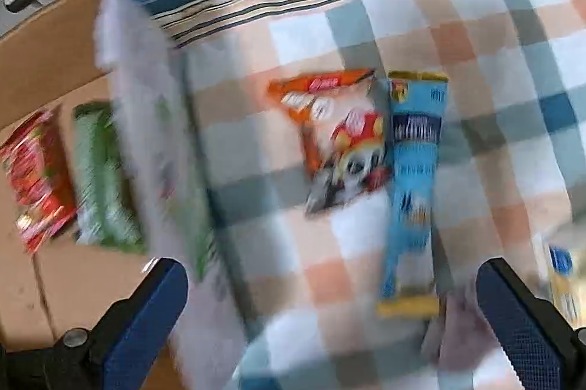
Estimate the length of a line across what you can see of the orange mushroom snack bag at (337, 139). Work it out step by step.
Actual size: about 8.0 cm
Edge pixels: (318, 73), (355, 197)
Size in pixels = sqrt((355 - 318)^2 + (197 - 73)^2) = 129 px
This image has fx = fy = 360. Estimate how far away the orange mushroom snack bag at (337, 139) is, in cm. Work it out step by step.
Depth = focal length * actual size / size in pixels = 360 * 8.0 / 129 = 22.3 cm
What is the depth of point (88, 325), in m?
0.242
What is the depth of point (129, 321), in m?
0.071
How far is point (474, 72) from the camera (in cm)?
24.9
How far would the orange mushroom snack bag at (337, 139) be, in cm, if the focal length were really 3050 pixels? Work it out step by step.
Depth = focal length * actual size / size in pixels = 3050 * 8.0 / 129 = 189.1 cm
